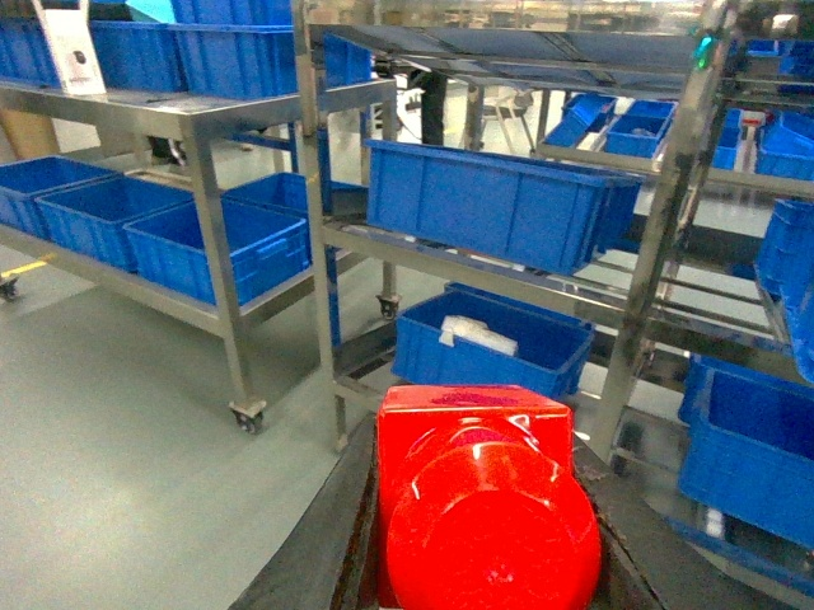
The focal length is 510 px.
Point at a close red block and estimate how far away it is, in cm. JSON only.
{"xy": [483, 508], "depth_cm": 6.3}
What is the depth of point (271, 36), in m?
1.22
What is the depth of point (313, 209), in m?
1.07
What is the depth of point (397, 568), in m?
0.07
